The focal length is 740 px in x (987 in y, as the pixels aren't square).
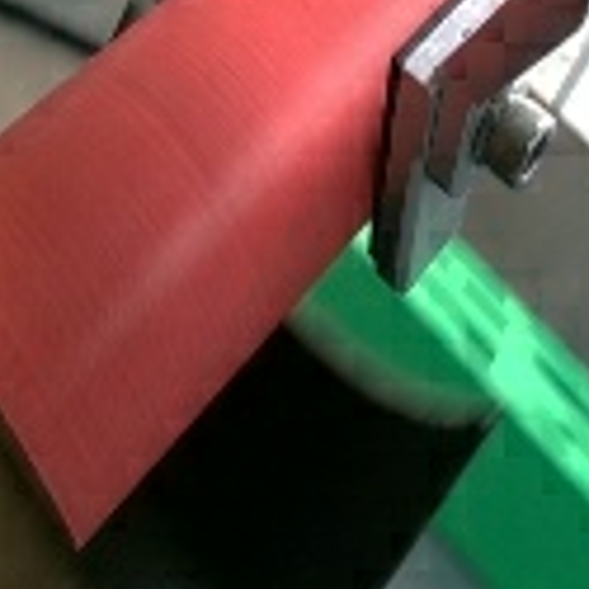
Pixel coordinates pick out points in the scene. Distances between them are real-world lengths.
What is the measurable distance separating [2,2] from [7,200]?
29.7 centimetres

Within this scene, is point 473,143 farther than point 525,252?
No

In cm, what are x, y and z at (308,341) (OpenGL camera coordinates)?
(0.3, -0.8, -16.2)

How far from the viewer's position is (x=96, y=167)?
0.337ft

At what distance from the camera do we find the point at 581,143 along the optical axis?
56.7 cm

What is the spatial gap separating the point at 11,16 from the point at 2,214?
0.995 ft

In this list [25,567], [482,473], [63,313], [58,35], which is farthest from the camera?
[58,35]

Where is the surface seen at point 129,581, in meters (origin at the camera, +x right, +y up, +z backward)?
(-0.035, -0.046, -0.157)

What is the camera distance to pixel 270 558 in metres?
0.165

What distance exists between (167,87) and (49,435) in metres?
0.042

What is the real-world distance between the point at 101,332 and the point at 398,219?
2.02 inches

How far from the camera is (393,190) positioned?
0.120 meters

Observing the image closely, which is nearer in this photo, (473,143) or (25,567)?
(473,143)

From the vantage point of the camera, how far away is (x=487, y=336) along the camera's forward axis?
1.132 feet

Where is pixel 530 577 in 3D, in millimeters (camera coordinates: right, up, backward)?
(91, -82, -289)

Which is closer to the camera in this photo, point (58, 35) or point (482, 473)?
point (482, 473)

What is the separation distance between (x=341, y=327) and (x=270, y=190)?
19.5 cm

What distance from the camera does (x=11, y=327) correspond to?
9.4cm

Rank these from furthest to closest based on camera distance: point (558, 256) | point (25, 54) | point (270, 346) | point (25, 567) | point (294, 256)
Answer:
point (558, 256) → point (25, 54) → point (270, 346) → point (25, 567) → point (294, 256)

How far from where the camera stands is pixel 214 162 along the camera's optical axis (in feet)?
0.350

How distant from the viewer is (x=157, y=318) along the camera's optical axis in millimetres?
102

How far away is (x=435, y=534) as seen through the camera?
0.981ft
